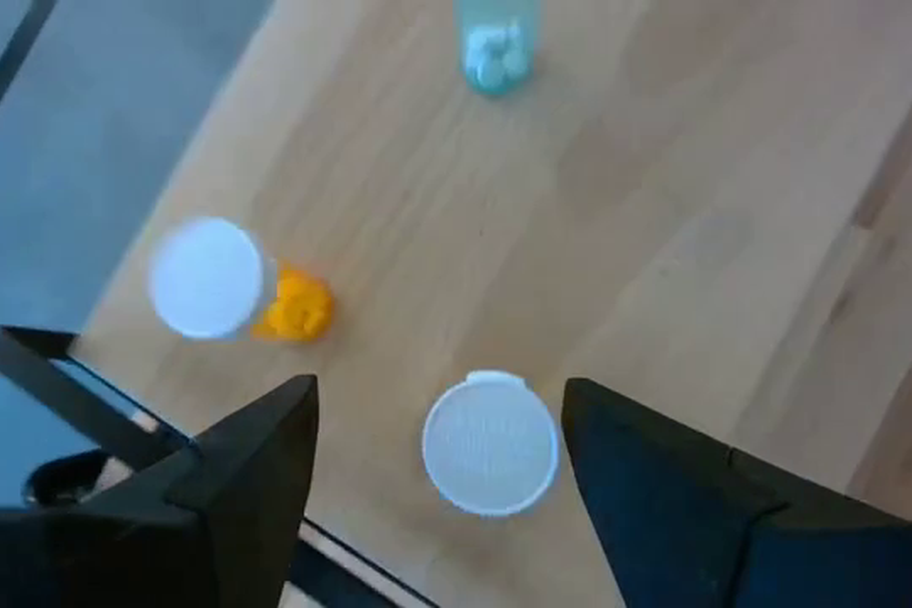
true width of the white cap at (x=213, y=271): 1.1 in
